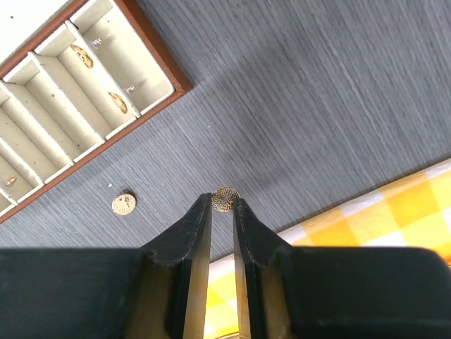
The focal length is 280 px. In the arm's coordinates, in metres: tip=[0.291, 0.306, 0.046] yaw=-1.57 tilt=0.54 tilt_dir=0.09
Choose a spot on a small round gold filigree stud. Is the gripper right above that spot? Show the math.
Small round gold filigree stud: at (225, 198)
Spot straight below the gripper: (222, 193)
Offset right in the picture ≈ 0.002 m
Offset up in the picture ≈ -0.002 m
Picture right, in the arm's axes = (cos(yaw), sin(yaw)) = (cos(-1.57), sin(-1.57)) = (0.001, -1.000)
Picture up, in the arm's axes = (-sin(yaw), cos(yaw)) = (1.000, 0.001)
Move = offset right × picture right + offset up × picture up = 0.002 × (0.001, -1.000) + (-0.002) × (1.000, 0.001) = (-0.002, -0.002) m
New position = tip + move = (0.291, 0.306) + (-0.002, -0.002) = (0.289, 0.304) m
Length of the move = √((-0.002)² + (-0.002)²) = 0.003 m
Lined up (within 0.02 m)? 0.003 < 0.02, so yes
